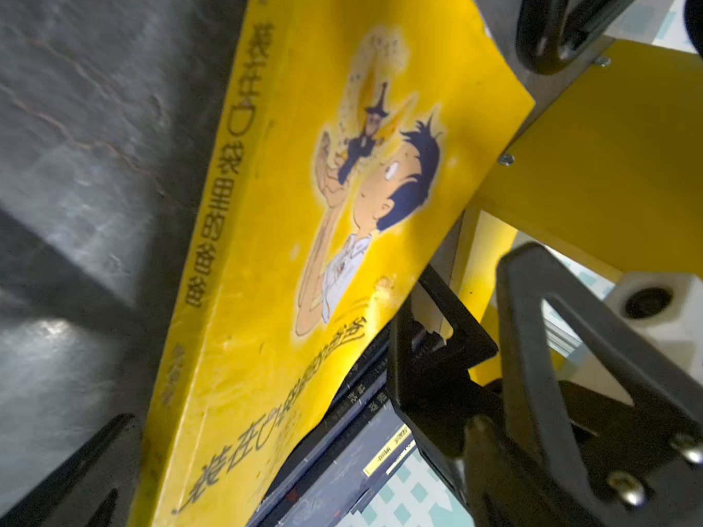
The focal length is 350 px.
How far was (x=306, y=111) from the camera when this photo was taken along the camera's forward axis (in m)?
0.079

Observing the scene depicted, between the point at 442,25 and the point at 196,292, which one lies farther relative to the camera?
the point at 442,25

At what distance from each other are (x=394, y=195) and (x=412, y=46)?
0.161 feet

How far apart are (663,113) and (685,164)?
4.8cm

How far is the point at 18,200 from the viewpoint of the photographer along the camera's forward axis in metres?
0.061

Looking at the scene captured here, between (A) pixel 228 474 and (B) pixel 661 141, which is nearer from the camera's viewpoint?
(A) pixel 228 474

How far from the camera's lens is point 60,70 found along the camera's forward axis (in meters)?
0.055

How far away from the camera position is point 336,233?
0.381ft

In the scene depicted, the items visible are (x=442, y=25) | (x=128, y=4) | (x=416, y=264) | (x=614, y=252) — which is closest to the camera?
(x=128, y=4)

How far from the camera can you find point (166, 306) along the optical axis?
106 mm

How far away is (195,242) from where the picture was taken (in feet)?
0.252

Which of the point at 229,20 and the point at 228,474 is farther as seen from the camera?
the point at 228,474

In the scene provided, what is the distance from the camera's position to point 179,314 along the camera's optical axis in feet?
0.265

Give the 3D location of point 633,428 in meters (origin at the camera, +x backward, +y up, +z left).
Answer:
(-0.129, -0.049, -0.088)

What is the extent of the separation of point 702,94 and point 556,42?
169 mm

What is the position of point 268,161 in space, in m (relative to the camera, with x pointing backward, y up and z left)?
(-0.076, 0.022, 0.019)

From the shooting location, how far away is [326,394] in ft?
0.623

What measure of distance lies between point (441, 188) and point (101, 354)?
0.143 meters

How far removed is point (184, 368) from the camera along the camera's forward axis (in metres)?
0.083

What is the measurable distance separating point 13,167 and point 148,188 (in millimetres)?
27

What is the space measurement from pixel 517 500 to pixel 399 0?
110 mm

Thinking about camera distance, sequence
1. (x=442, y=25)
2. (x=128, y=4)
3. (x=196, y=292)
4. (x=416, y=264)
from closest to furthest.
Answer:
(x=128, y=4), (x=196, y=292), (x=442, y=25), (x=416, y=264)

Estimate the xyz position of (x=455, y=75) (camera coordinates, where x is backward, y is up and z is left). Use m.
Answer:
(-0.124, 0.062, -0.035)
